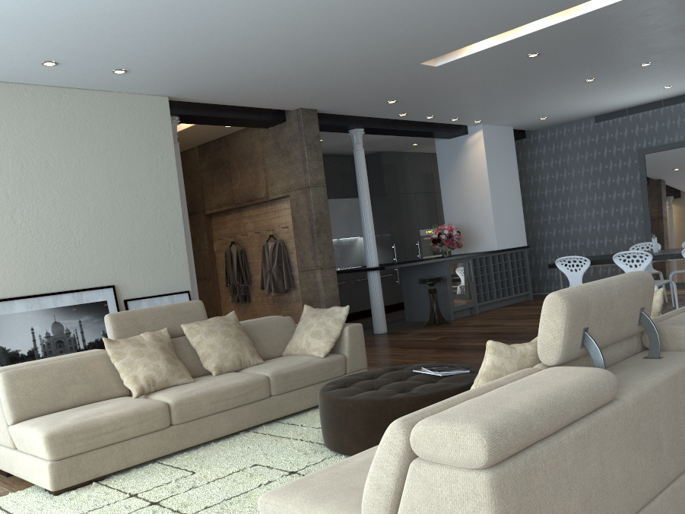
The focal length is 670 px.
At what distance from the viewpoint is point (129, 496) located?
364cm

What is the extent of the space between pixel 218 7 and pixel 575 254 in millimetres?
8839

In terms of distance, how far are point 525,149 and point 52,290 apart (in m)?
8.99

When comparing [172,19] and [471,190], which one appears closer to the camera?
[172,19]

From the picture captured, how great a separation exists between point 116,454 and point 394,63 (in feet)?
14.8

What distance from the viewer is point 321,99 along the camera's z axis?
791cm

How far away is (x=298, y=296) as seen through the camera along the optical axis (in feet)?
28.6

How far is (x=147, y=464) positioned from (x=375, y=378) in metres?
1.52

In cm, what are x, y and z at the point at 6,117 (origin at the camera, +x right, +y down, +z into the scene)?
(-290, -120, 588)

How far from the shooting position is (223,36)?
538 centimetres

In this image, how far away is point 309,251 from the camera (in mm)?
8302

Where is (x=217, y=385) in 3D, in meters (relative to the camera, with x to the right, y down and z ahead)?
(-0.85, 0.88, 4.61)

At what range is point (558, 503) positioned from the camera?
1.83 m

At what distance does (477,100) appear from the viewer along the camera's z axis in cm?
899

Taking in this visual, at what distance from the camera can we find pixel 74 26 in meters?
4.81

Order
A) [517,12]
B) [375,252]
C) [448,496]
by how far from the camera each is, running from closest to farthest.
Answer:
[448,496] < [517,12] < [375,252]

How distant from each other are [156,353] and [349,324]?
1580mm

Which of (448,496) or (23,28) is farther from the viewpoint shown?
(23,28)

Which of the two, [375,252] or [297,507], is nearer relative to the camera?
[297,507]

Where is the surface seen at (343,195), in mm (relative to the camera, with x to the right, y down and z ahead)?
(16, -1134, 12331)

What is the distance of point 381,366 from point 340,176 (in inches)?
242

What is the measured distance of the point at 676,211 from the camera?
34.3 ft

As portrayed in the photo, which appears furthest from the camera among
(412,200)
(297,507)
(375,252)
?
(412,200)
